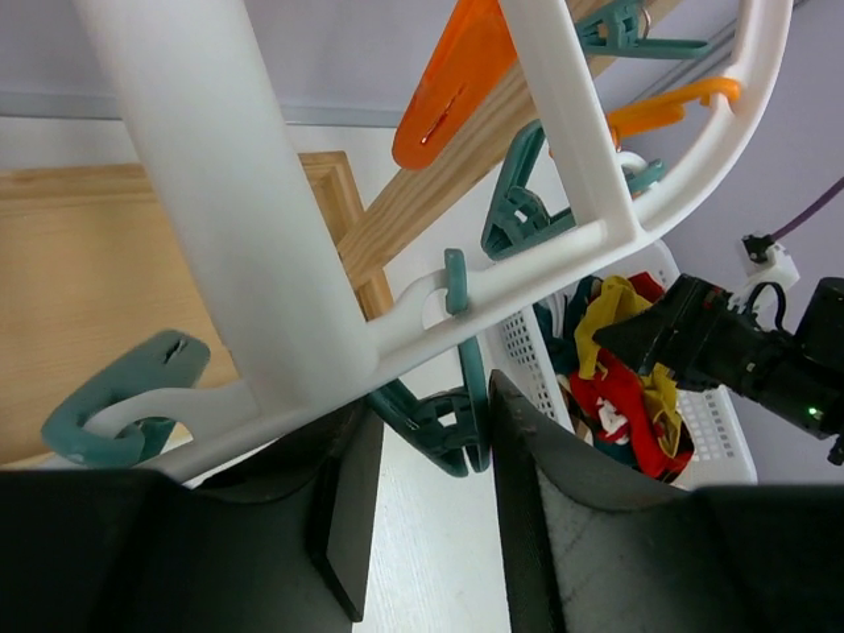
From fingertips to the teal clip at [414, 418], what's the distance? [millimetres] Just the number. 22
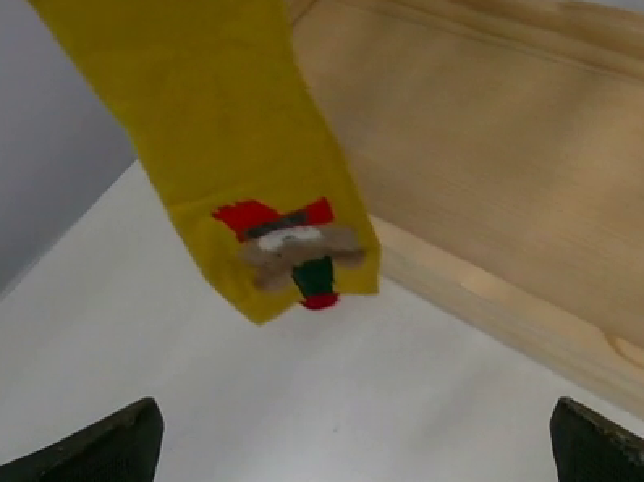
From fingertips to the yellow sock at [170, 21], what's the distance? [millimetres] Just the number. 150
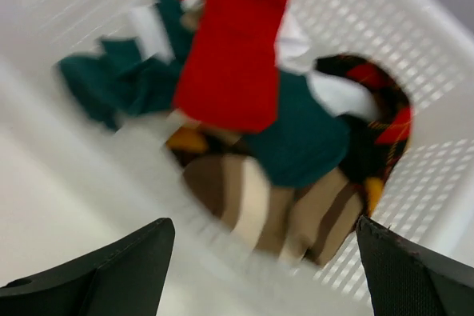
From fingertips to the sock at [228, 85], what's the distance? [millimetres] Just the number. 127
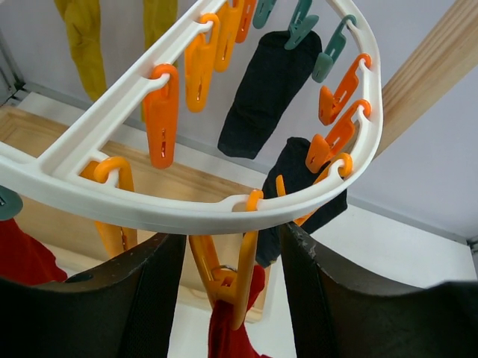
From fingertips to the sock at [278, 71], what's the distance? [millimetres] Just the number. 294
